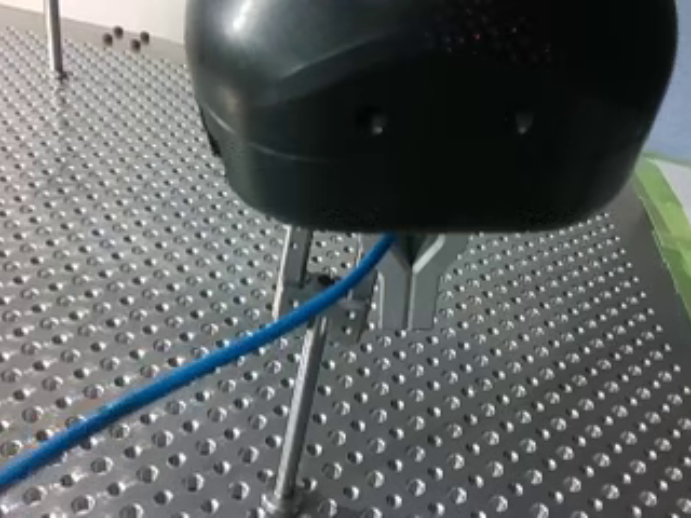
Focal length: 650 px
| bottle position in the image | can't see any bottle |
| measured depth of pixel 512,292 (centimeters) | 45.6 |
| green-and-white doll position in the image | no green-and-white doll in view |
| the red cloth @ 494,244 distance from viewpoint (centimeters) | no red cloth in view |
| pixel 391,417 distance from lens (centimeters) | 33.9 |
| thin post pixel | 294,411 |
